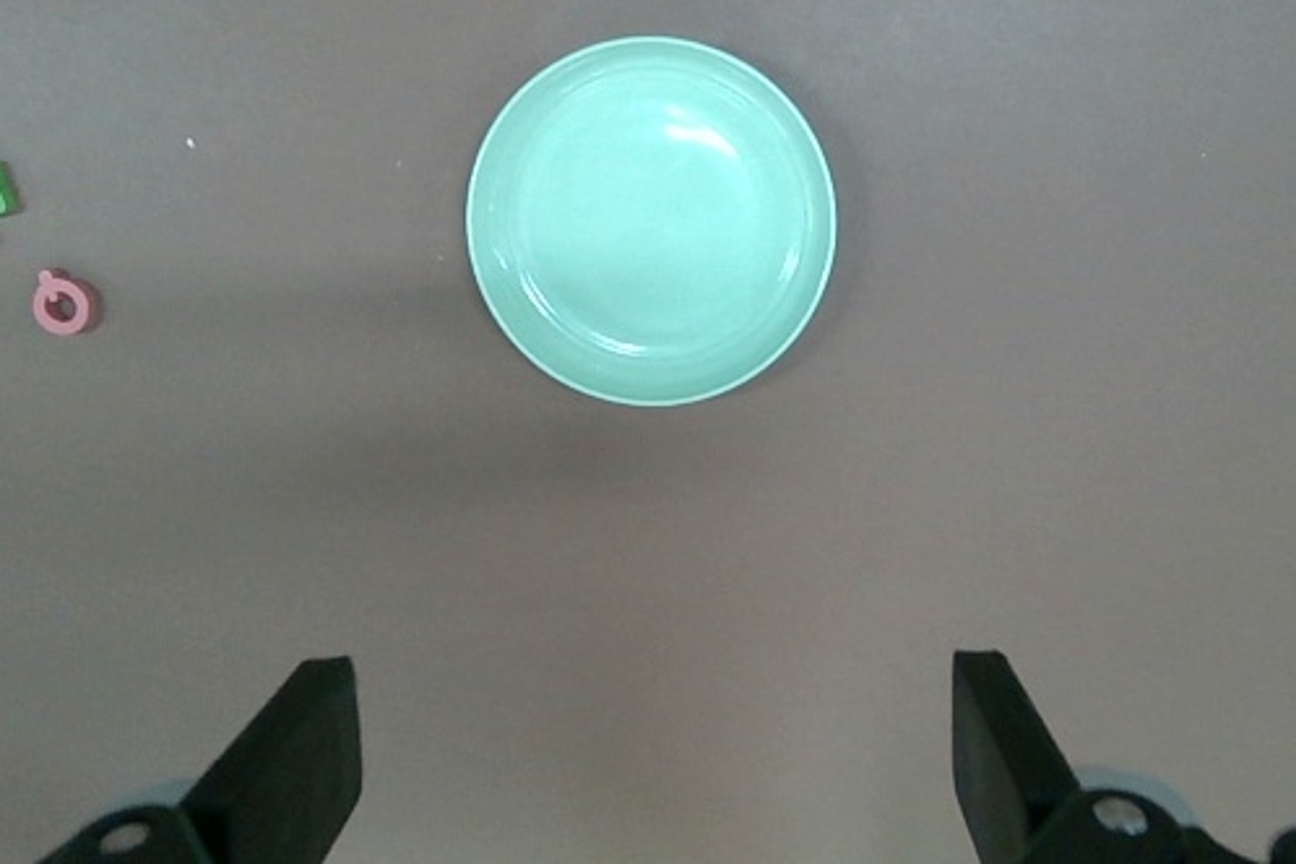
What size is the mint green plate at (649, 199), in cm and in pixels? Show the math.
True span: about 19.9 cm
Opposite edges: (650, 37), (650, 404)
Span in the image = 404 - 37 = 367 px
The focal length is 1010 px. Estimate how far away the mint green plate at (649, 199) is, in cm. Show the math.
Distance from the camera = focal length * true span / span in the image = 1010 * 19.9 / 367 = 54.8 cm
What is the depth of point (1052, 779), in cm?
11.4
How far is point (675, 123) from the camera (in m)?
0.552
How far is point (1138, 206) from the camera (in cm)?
55.7
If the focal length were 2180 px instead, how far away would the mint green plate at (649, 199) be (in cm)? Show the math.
Distance from the camera = focal length * true span / span in the image = 2180 * 19.9 / 367 = 118.2 cm
